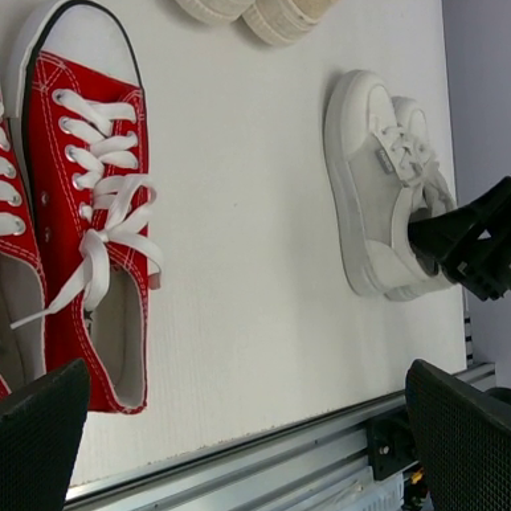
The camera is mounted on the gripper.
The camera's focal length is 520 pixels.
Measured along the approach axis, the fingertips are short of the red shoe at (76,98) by 19 centimetres.
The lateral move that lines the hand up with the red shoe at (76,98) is 10 centimetres to the left.
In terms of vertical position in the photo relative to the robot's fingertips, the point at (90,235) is further up.
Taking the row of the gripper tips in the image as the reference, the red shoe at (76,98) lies above it.
